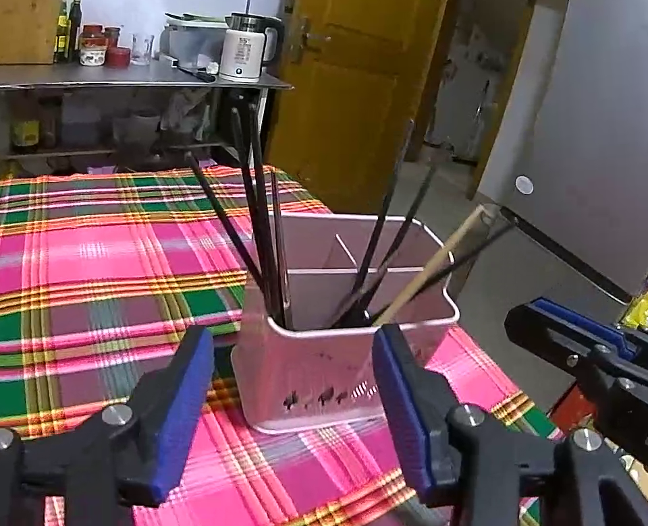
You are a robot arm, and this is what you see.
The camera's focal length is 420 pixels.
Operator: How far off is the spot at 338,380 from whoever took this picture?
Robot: Depth: 29.3 centimeters.
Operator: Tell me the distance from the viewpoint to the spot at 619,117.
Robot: About 80.0 centimeters from the camera.
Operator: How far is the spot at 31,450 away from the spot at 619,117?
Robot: Around 115.8 centimeters, point to point.
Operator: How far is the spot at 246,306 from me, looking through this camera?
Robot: Approximately 31.7 centimeters.
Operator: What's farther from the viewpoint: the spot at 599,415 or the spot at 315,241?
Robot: The spot at 315,241 lies farther out.
